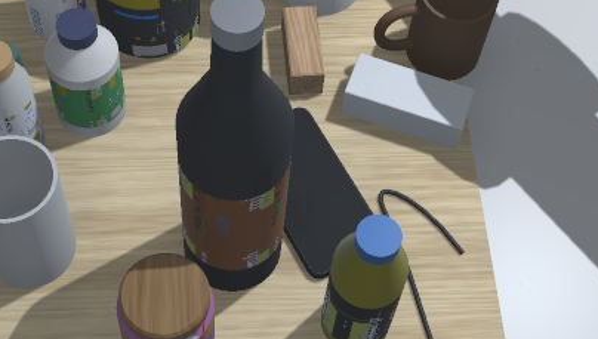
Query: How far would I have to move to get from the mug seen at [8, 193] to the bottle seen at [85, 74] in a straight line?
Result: 10.7 cm
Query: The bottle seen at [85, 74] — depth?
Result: 81.2 cm
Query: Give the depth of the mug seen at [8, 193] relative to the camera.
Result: 81.5 cm
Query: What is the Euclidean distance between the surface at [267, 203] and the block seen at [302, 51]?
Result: 22.4 cm
